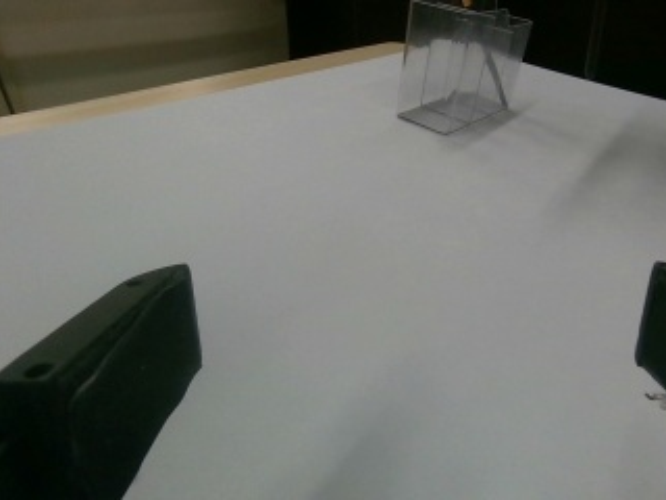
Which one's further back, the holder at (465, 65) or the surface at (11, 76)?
surface at (11, 76)

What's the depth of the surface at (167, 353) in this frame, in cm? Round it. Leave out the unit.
8

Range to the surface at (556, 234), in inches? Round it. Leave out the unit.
11

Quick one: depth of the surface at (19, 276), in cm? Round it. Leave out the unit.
23

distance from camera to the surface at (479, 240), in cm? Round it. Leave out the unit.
27

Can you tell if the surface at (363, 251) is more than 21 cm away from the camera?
yes

